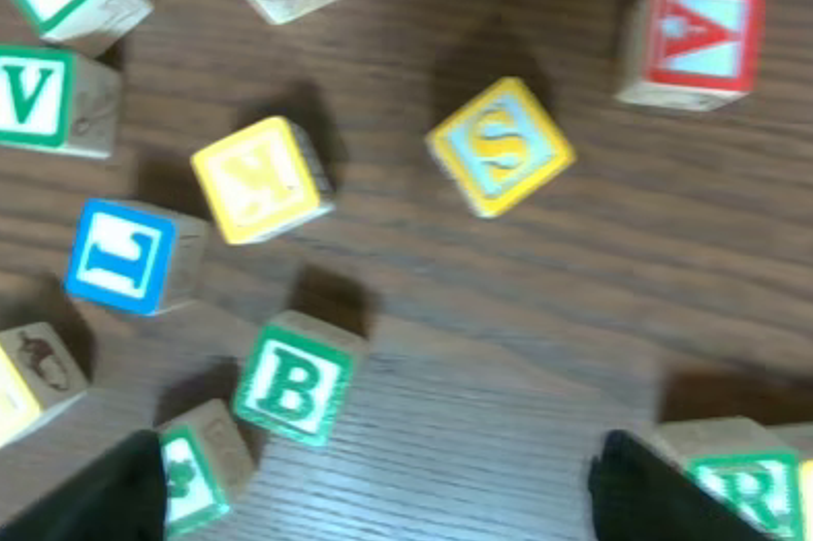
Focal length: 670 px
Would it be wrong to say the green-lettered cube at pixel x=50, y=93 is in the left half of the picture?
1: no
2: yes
1
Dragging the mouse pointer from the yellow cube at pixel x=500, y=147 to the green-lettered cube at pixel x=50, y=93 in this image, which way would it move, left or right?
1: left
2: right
1
